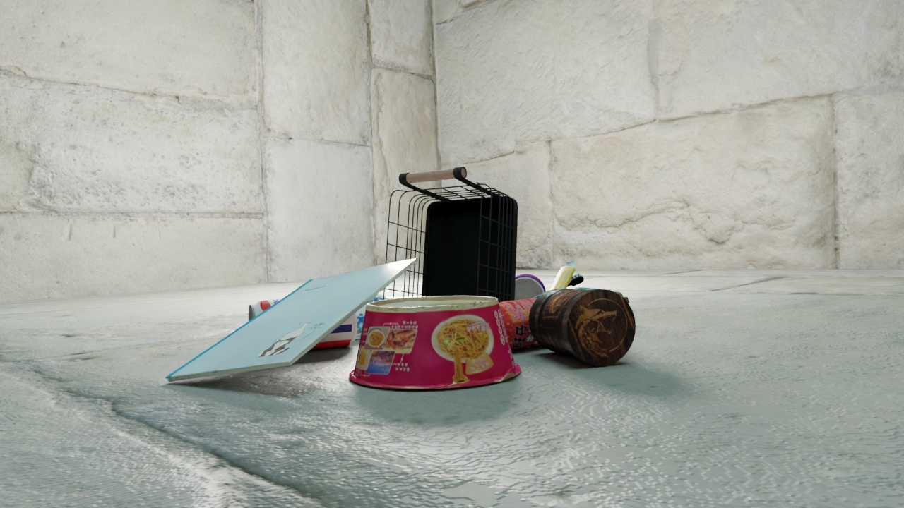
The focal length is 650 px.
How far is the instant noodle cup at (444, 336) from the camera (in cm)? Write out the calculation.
Endpoints: (349, 373), (520, 372)
Real size ≈ 17.7 cm
Size in pixels = √((520 − 349)² + (373 − 372)²) = 171 px
Depth = focal length × real size ÷ size in pixels = 650 × 17.7 ÷ 171 = 67.3 cm
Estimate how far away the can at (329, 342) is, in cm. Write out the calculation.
Endpoints: (248, 315), (356, 334)
Real size ≈ 14.5 cm
Size in pixels = √((356 − 248)² + (334 − 315)²) = 110 px
Depth = focal length × real size ÷ size in pixels = 650 × 14.5 ÷ 110 = 85.7 cm
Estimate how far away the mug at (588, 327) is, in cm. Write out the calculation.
Endpoints: (529, 327), (635, 327)
Real size ≈ 11.9 cm
Size in pixels = 635 − 529 = 106 px
Depth = focal length × real size ÷ size in pixels = 650 × 11.9 ÷ 106 = 73.0 cm
